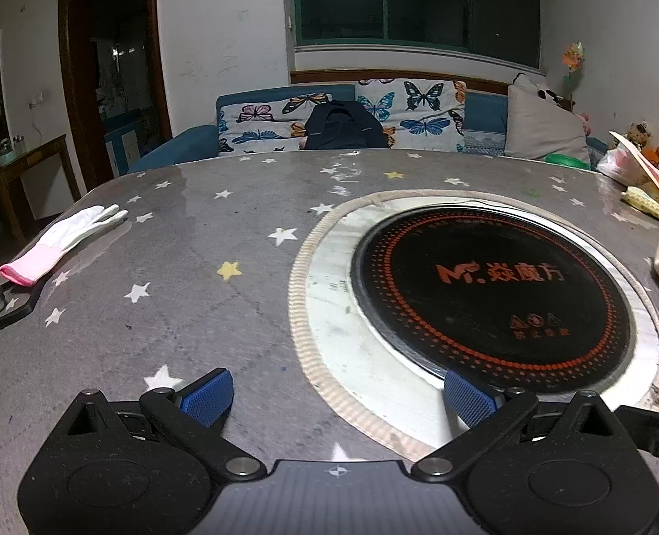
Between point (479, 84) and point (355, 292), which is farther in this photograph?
point (479, 84)

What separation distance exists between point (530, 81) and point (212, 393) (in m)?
2.333

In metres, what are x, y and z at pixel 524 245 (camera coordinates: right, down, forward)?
(0.176, -0.023, 0.263)

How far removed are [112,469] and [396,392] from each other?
130 mm

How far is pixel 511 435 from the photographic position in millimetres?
68

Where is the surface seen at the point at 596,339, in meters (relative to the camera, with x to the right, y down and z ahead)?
(0.180, 0.045, 0.165)

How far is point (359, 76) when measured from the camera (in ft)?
6.186

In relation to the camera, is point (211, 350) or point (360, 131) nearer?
point (211, 350)

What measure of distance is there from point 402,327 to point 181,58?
2.130 m

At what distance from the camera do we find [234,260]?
252 millimetres

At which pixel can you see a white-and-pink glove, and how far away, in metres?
[63,241], 0.278 metres

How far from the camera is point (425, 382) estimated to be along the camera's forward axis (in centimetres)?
15.3

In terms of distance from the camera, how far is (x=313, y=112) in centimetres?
142.7

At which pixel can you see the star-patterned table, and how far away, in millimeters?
(169, 290), 224 millimeters

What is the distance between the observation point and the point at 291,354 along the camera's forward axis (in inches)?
6.76

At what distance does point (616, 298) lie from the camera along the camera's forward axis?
19.5 cm

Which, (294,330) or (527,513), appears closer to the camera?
(527,513)

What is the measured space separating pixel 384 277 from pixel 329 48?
7.786ft

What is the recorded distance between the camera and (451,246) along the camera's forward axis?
26.2cm
